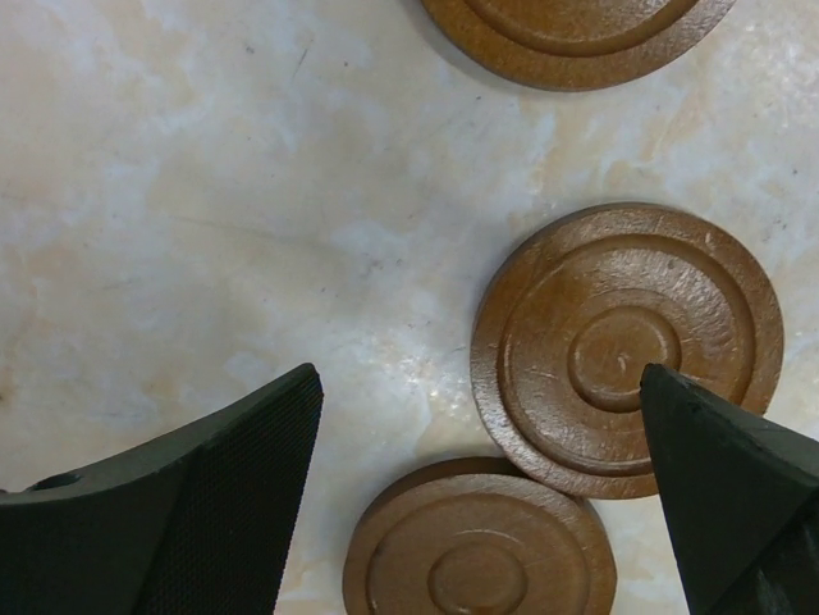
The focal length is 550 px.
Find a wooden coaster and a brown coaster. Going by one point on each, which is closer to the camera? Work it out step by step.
Wooden coaster: at (571, 45), depth ≈ 16.3 cm
Brown coaster: at (631, 288), depth ≈ 18.9 cm
Comparison: 16.3 < 18.9
Answer: wooden coaster
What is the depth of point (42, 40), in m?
0.169
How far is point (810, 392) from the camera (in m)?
0.208
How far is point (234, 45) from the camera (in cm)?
17.1
